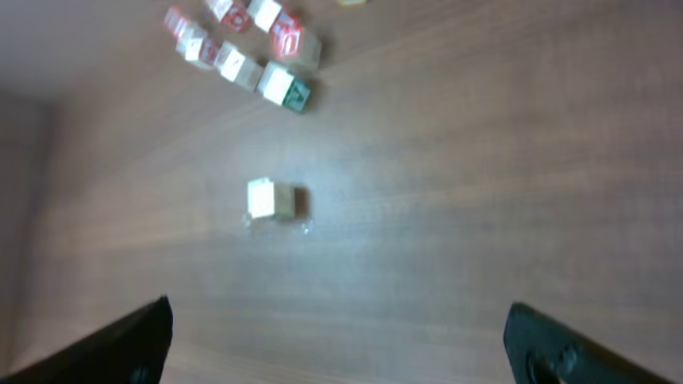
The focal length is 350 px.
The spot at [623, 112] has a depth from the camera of 20 centimetres.
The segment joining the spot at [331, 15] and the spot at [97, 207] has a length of 51 centimetres.
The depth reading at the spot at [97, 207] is 59 centimetres.
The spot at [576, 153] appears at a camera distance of 21 centimetres.
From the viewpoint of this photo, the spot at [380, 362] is 26 centimetres away.
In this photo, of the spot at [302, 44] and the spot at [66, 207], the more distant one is the spot at [66, 207].
